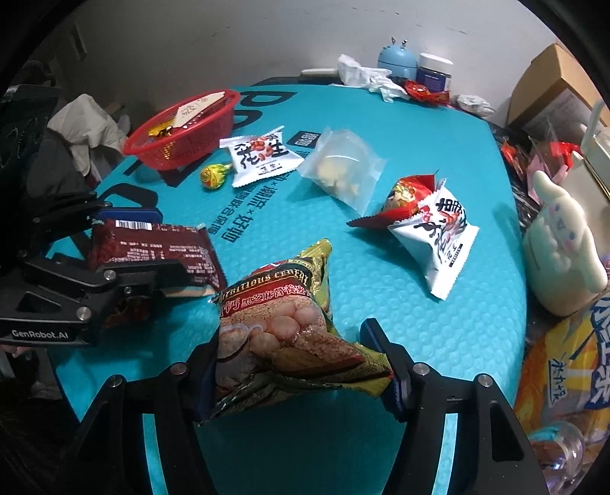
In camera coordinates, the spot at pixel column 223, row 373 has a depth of 7.7 cm.
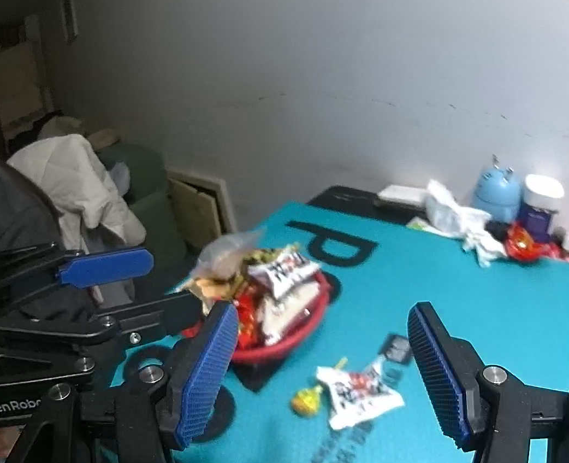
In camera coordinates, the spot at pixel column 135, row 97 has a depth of 123.8 cm.
